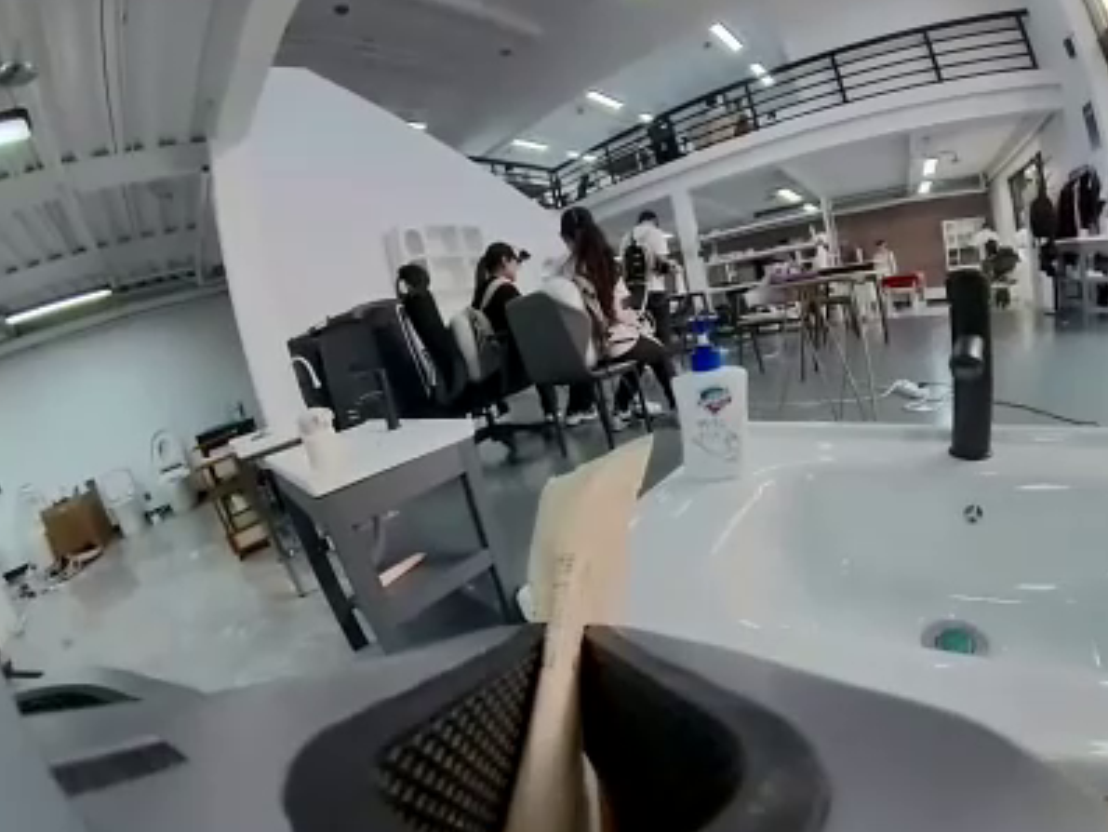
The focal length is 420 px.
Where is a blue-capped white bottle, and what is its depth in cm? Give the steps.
Pixel: (715, 392)
Edge pixels: (710, 342), (710, 478)
Size in the image = 478 − 342 = 136 px
True size ≈ 14.1 cm
Depth = focal length × true size / size in the image = 420 × 14.1 / 136 = 43.5 cm
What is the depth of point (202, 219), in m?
2.861
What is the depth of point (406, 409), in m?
2.540
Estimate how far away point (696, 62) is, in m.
6.091
